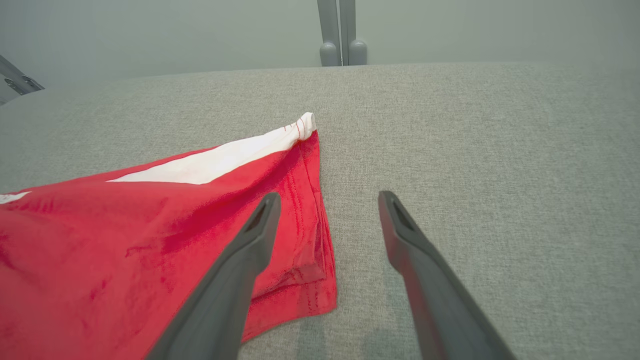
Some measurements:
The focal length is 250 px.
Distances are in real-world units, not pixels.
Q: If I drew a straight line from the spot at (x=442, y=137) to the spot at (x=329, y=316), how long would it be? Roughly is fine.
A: 0.17 meters.
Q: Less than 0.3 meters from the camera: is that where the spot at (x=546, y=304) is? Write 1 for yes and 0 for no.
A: 1
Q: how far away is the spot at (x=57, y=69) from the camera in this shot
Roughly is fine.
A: 0.69 meters.
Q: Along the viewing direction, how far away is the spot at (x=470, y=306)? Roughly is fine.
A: 0.06 meters.
